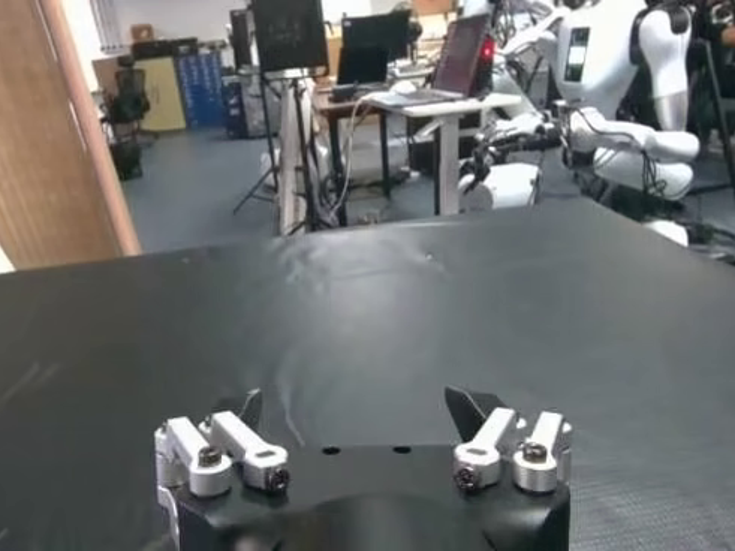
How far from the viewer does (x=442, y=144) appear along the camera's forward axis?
5.516ft

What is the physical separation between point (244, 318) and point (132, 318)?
0.376 feet

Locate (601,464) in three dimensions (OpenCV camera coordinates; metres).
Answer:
(0.126, 0.103, 0.273)

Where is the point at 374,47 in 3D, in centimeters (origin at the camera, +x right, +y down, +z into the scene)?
(4.1, -140.1, 305.1)

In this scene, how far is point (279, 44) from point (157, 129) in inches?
186.99

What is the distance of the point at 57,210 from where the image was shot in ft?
5.781

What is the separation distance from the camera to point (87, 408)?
13.45 inches

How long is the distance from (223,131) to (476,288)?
6.430 meters

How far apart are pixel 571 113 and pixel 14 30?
5.754 ft

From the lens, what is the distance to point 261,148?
5213 mm

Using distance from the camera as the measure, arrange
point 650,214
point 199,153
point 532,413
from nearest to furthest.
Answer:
1. point 532,413
2. point 650,214
3. point 199,153

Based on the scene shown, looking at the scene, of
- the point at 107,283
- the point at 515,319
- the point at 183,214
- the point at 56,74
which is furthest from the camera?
the point at 183,214

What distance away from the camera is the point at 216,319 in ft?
1.449

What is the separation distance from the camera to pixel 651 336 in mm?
376

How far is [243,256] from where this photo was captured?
56.6 centimetres

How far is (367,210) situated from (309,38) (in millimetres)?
1371

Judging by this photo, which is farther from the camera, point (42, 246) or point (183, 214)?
point (183, 214)

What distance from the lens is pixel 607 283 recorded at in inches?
17.80

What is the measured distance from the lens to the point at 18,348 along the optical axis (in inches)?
16.55

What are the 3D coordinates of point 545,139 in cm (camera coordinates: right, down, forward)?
(48.1, -36.7, 137.7)

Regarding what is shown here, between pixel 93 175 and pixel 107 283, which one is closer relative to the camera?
pixel 107 283

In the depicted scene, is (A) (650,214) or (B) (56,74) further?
(A) (650,214)

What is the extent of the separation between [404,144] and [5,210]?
3052mm
